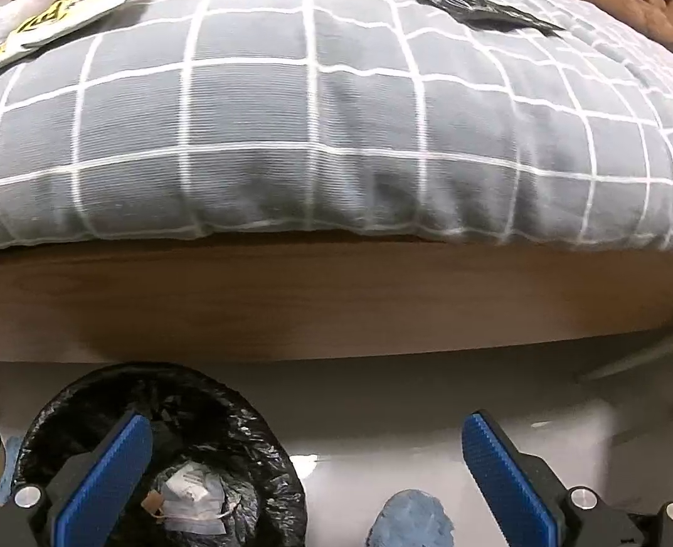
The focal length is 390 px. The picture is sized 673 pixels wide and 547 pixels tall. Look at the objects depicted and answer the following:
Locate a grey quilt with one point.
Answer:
(301, 108)

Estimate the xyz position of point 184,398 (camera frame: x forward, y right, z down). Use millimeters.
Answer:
(331, -144, 116)

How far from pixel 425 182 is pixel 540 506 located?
0.420 ft

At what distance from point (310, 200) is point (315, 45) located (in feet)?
0.22

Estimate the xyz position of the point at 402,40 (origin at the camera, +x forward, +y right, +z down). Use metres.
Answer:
(0.157, 0.033, -0.110)

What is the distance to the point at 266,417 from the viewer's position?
544 millimetres

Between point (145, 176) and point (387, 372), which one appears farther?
point (387, 372)

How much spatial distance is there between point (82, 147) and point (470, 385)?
0.63 metres

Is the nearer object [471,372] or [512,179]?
[512,179]

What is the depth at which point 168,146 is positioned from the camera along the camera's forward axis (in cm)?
13.2

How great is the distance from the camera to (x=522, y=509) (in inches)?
2.63

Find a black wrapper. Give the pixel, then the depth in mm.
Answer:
[483,14], 193 mm

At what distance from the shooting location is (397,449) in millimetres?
536

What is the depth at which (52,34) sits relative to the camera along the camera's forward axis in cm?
12.8

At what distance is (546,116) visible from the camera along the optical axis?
159 millimetres

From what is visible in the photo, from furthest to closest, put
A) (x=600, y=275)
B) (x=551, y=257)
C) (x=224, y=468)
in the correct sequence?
(x=224, y=468), (x=600, y=275), (x=551, y=257)

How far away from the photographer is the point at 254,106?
13.6 centimetres

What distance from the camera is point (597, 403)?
0.60 m

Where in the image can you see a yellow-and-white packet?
(74, 7)

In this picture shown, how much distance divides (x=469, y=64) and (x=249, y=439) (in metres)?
0.30
